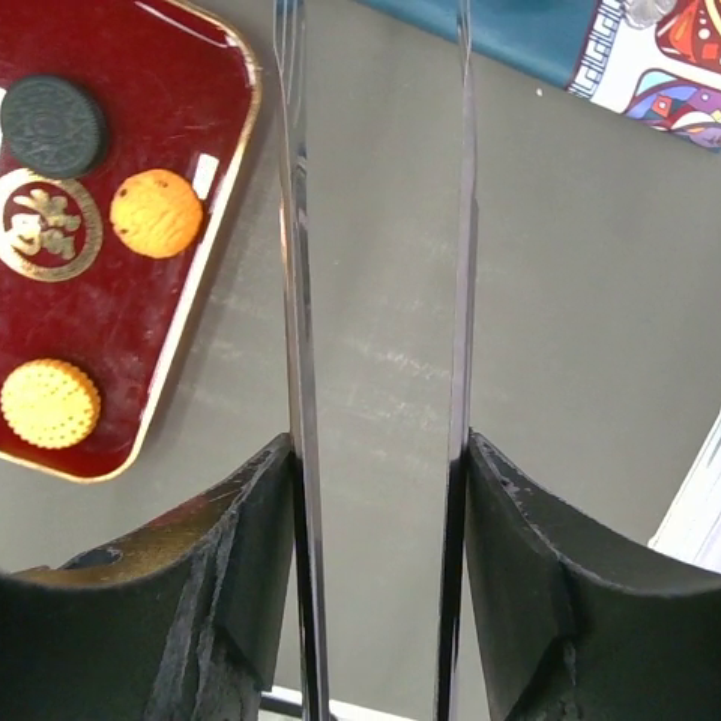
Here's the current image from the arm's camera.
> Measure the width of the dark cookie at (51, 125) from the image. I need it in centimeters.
4.6
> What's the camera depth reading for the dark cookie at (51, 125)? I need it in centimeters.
26.6
